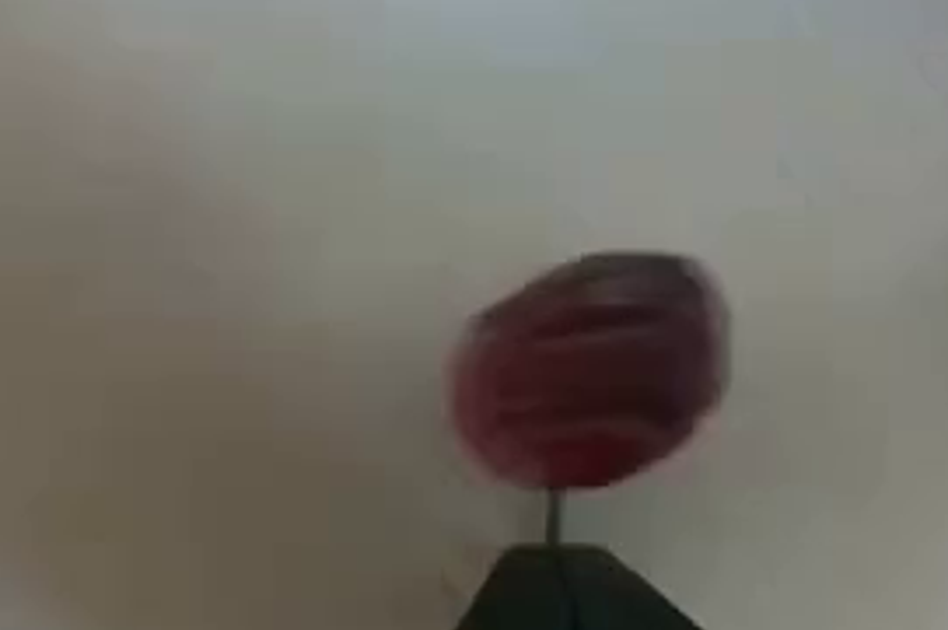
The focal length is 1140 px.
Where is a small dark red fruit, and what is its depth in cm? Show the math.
Location: (589, 372)
Edge pixels: (479, 460), (707, 280)
Apparent size = √((707 − 479)² + (460 − 280)²) = 290 px
Physical size ≈ 2.8 cm
Depth = focal length × physical size / apparent size = 1140 × 2.8 / 290 = 11.0 cm
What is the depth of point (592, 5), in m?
0.106
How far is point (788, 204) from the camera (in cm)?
11.0
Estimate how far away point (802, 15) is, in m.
0.108
